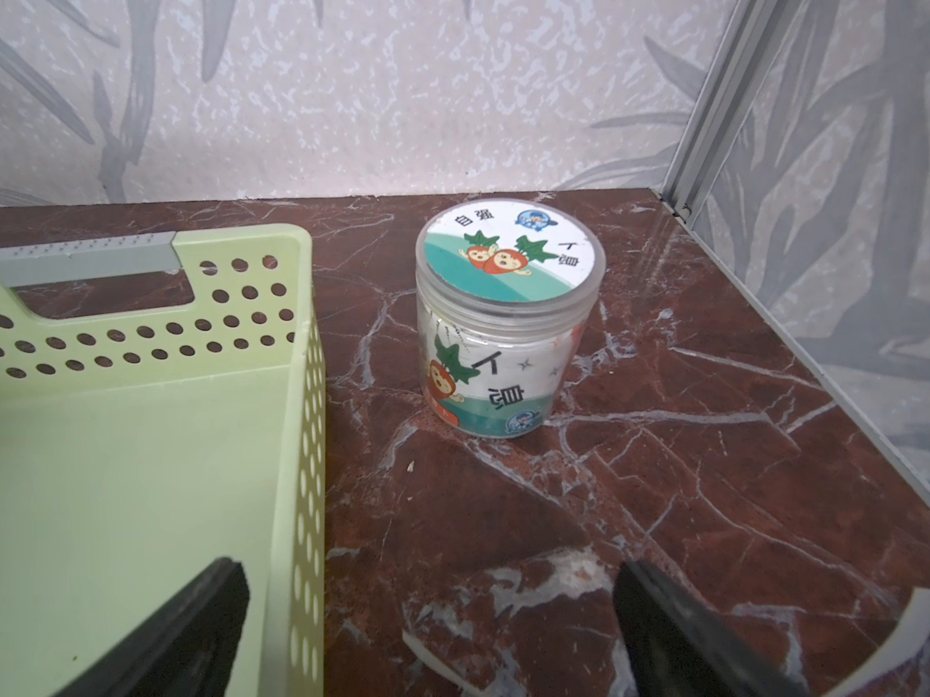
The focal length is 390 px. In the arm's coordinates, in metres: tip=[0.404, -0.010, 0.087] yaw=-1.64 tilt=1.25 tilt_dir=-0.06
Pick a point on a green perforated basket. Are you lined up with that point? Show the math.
Green perforated basket: pixel (103, 451)
Where the gripper would land if lowered vertically: (437, 648)
Error right in the image ≈ -0.174 m
Error up in the image ≈ 0.076 m
Image right, in the arm's axes = (cos(yaw), sin(yaw)) = (cos(-1.64), sin(-1.64)) = (-0.069, -0.998)
Image up, in the arm's axes = (-sin(yaw), cos(yaw)) = (0.998, -0.069)
Move = error right × image right + error up × image up = -0.174 × (-0.069, -0.998) + 0.076 × (0.998, -0.069) = (0.088, 0.168) m
New position = tip + move = (0.404, -0.010) + (0.088, 0.168) = (0.492, 0.158) m
Length of the move = √(0.088² + 0.168²) = 0.190 m
Lined up (within 0.02 m)? 0.190 ≥ 0.02, so no
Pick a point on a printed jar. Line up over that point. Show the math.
Printed jar: pixel (510, 262)
Where the gripper would land if lowered vertically: (437, 648)
Error right in the image ≈ 0.032 m
Error up in the image ≈ 0.114 m
Image right, in the arm's axes = (cos(yaw), sin(yaw)) = (cos(-1.64), sin(-1.64)) = (-0.069, -0.998)
Image up, in the arm's axes = (-sin(yaw), cos(yaw)) = (0.998, -0.069)
Move = error right × image right + error up × image up = 0.032 × (-0.069, -0.998) + 0.114 × (0.998, -0.069) = (0.112, -0.040) m
New position = tip + move = (0.404, -0.010) + (0.112, -0.040) = (0.516, -0.050) m
Length of the move = √(0.112² + (-0.040)²) = 0.119 m
Lined up before moving (within 0.02 m)? 0.119 ≥ 0.02, so no
